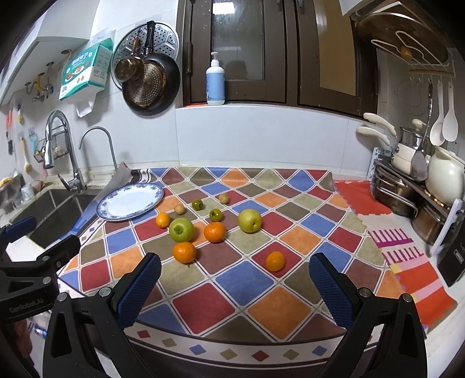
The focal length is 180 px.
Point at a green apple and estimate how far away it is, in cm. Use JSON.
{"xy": [181, 230], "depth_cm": 31.8}
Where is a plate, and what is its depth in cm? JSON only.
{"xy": [110, 214], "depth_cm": 40.7}
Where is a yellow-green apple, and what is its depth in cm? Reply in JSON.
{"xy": [249, 220], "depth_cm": 34.3}
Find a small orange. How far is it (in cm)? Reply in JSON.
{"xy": [163, 219], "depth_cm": 36.3}
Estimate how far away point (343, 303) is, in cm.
6.1
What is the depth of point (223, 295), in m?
0.238
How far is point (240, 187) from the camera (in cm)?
54.6
